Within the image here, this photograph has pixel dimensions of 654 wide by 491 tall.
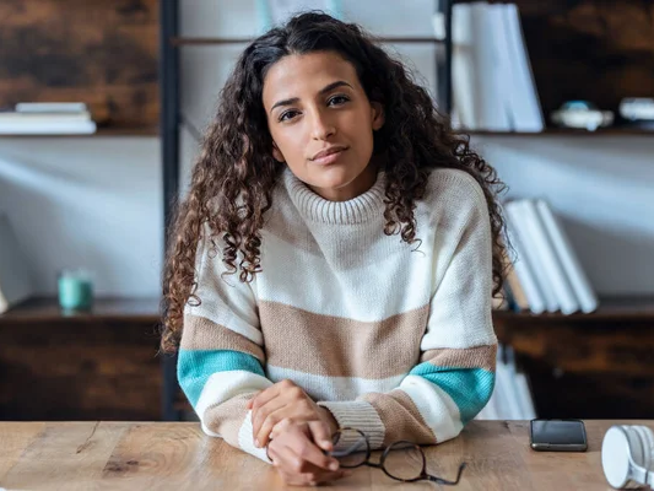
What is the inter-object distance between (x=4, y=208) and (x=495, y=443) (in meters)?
2.02

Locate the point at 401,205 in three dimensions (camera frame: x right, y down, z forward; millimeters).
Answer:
(119, -63, 1646)

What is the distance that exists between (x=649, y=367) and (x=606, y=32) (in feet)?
3.15

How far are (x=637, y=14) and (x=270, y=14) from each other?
1.02 meters

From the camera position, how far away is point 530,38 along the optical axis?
2895 millimetres

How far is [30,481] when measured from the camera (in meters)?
1.23

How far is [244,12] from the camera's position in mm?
2906

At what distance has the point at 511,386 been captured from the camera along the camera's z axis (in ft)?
9.08

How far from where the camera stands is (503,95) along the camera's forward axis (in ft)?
8.86

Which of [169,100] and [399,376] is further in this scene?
[169,100]

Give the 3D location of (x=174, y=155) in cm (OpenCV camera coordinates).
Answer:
(-40, -24, 271)

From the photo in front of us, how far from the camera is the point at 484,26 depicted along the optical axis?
2705 millimetres

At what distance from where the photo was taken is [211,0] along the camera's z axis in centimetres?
291

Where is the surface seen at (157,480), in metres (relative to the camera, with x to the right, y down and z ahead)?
(-0.20, 0.28, 1.24)

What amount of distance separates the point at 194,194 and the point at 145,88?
1348mm

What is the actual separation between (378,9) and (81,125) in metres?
0.88

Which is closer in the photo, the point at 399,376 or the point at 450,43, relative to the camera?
the point at 399,376

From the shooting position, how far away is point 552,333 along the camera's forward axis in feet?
9.68

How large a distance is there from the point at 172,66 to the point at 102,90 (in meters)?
0.34

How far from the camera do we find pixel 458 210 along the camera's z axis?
5.40 feet

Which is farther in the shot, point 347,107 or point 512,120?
point 512,120
